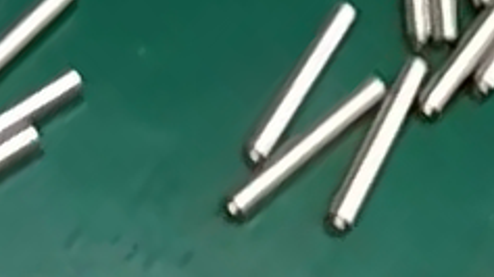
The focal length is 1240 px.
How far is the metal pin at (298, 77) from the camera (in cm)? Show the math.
Edges: (351, 5), (249, 165)
Actual span: about 5.3 cm
Apparent span = sqrt((351 - 249)^2 + (165 - 5)^2) = 190 px
Depth = focal length * actual span / apparent span = 1240 * 5.3 / 190 = 34.6 cm
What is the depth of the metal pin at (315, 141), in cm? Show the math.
Edges: (227, 215), (383, 82)
Actual span: about 5.6 cm
Apparent span = sqrt((383 - 227)^2 + (215 - 82)^2) = 205 px
Depth = focal length * actual span / apparent span = 1240 * 5.6 / 205 = 33.9 cm
